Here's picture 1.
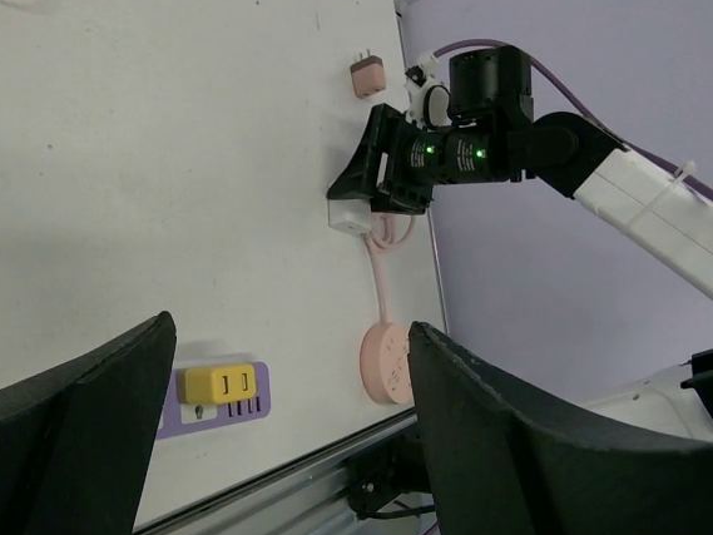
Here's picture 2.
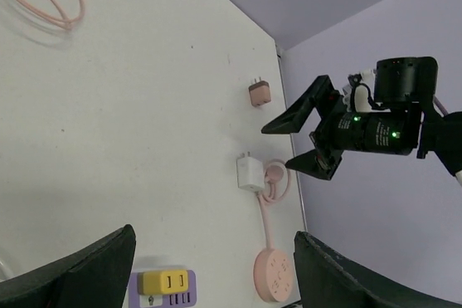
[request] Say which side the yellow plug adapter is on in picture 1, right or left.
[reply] left
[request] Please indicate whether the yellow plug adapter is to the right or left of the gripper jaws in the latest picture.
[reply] left
